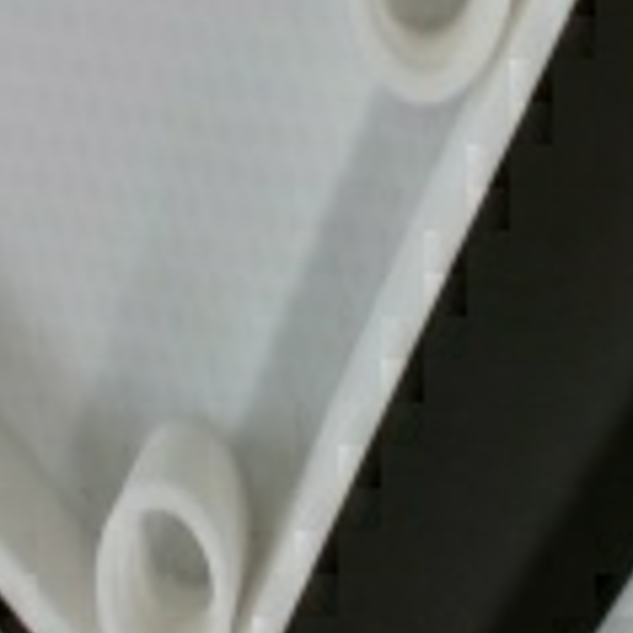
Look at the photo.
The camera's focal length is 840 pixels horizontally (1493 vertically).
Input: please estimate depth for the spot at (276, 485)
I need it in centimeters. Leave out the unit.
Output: 22.0
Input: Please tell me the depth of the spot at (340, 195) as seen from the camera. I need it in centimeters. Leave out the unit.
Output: 20.6
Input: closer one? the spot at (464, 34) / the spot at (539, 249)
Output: spot at (464, 34)
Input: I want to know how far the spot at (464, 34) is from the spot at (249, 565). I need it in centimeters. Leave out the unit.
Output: 9.2
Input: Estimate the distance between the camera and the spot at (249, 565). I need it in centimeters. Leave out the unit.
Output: 21.5
